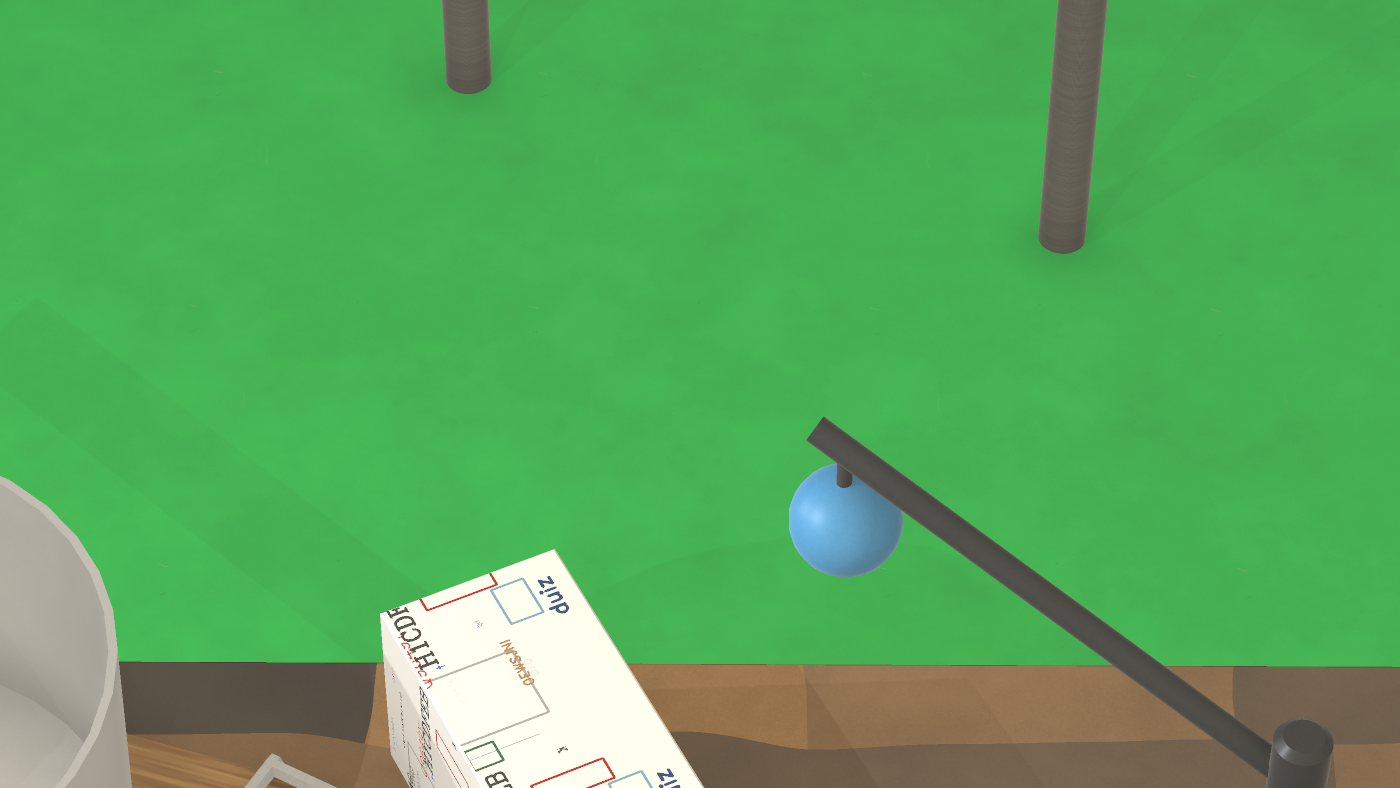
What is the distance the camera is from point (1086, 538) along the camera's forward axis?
2485 mm

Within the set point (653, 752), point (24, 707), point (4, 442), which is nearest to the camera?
point (653, 752)

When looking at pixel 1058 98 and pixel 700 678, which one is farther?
pixel 1058 98

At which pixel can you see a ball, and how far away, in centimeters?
(843, 525), 102.0 centimeters

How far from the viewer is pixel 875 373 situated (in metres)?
2.569

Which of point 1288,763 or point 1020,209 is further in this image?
point 1020,209

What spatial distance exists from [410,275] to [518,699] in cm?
116.2

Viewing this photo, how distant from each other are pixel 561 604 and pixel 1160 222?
3.951 feet

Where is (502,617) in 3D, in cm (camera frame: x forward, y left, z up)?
(150.1, 6.6, -7.5)

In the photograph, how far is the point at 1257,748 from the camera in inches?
39.76

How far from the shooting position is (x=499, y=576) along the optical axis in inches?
59.57

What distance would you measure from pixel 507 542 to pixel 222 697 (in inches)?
35.68

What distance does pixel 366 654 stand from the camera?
242.7 centimetres

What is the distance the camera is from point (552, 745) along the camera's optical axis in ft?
4.803

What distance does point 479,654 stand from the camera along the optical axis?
149.0 centimetres

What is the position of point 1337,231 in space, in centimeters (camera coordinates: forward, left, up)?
(264.8, -37.7, 9.6)

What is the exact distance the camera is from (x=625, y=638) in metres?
2.435

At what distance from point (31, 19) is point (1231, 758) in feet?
4.583
